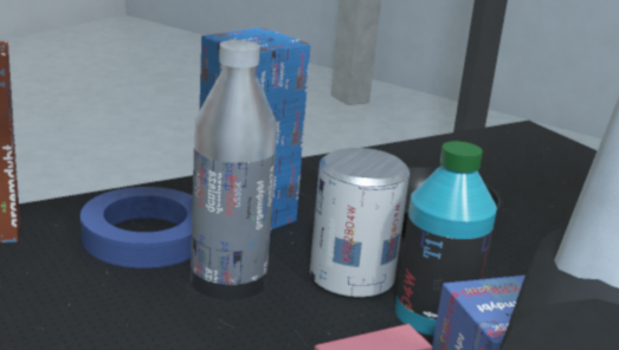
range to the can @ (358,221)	674 mm
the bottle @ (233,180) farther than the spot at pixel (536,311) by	276 mm
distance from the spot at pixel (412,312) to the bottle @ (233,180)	176 mm
